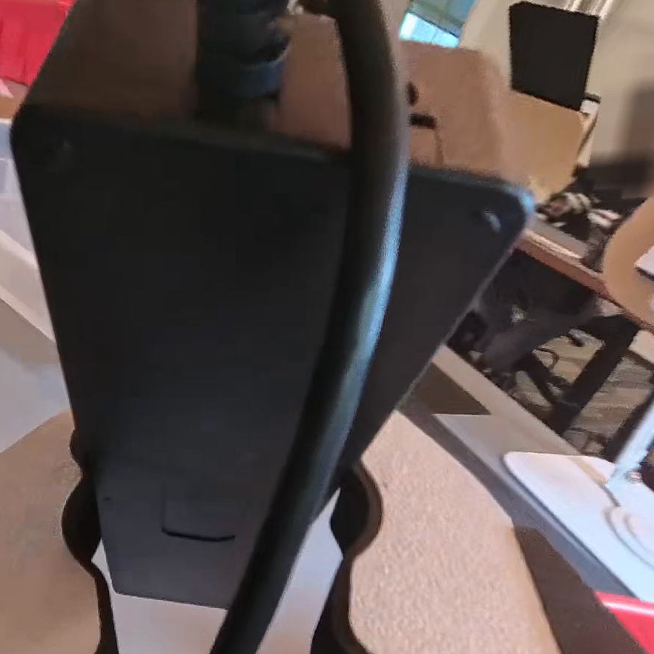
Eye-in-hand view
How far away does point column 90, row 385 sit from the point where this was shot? Seen from the camera, point column 90, row 385 lies at a depth of 7.6 centimetres.
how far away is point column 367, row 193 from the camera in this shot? By my estimate, point column 367, row 193 is 5.3 centimetres from the camera.
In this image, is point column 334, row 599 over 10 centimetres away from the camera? No.
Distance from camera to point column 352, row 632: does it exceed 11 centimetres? No.
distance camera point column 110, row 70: Point column 110, row 70 appears at a camera distance of 5.5 centimetres.
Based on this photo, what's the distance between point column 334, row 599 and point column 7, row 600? In the real scene, point column 334, row 599 and point column 7, row 600 are separated by 4.3 centimetres, point to point.
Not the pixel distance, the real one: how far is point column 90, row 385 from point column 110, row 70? The vector from point column 90, row 385 to point column 110, row 70 has a length of 3.9 centimetres.
